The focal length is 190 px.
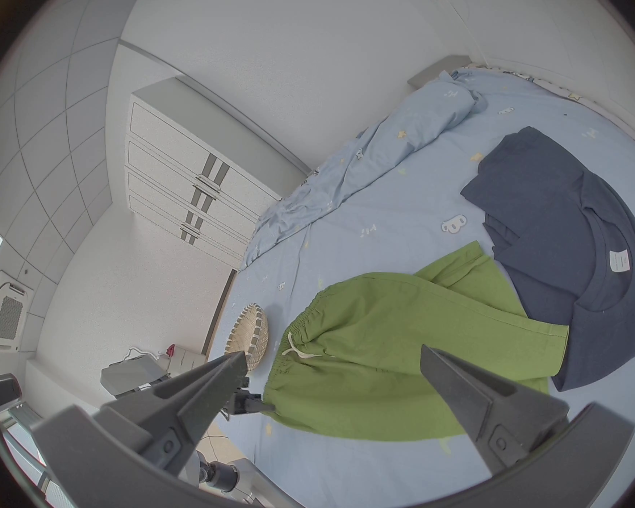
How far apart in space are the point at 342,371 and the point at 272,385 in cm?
18.9

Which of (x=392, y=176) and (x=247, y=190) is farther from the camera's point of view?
(x=247, y=190)

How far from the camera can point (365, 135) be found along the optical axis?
2.251 ft

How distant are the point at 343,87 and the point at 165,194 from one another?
1850 mm

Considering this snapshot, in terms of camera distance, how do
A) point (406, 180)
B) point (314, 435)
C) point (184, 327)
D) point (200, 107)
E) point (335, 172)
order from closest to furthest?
point (314, 435), point (406, 180), point (335, 172), point (200, 107), point (184, 327)

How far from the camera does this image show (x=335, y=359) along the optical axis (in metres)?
0.329

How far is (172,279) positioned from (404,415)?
2963 millimetres

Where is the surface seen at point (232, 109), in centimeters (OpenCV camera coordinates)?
(-75.5, -125.1, 132.6)

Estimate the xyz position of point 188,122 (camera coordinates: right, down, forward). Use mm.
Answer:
(-943, -952, 1045)

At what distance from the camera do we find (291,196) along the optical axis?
1203 millimetres

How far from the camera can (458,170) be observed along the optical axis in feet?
1.152

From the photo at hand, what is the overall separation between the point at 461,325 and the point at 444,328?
24mm

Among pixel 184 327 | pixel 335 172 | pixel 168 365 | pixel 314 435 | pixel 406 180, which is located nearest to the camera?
pixel 314 435

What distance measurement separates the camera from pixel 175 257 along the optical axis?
2179 millimetres

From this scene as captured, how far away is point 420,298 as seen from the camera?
0.896 ft

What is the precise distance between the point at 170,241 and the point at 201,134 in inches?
63.44

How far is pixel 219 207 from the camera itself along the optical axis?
5.254 feet

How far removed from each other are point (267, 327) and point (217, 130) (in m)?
1.484

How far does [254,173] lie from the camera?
133.8cm

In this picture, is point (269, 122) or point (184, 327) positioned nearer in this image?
point (269, 122)

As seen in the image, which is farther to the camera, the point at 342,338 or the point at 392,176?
the point at 392,176

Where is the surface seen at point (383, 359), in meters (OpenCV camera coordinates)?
(0.101, 0.163, 0.255)

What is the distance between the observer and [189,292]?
2.402 meters
